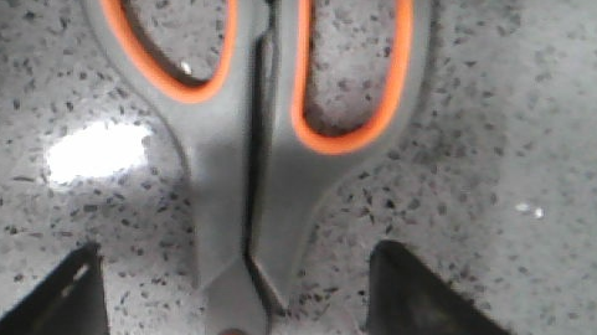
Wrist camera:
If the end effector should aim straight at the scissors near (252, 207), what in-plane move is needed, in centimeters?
0.3 right, 0.1 up
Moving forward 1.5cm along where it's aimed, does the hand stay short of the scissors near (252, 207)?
yes
